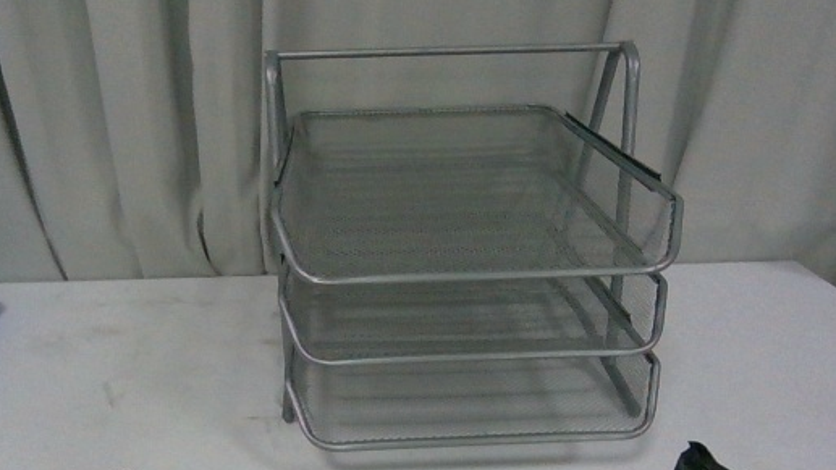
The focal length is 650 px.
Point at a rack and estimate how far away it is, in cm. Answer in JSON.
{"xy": [545, 314], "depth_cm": 63.2}
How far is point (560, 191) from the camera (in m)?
0.683
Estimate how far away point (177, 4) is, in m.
0.582
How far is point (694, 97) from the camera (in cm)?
63.3
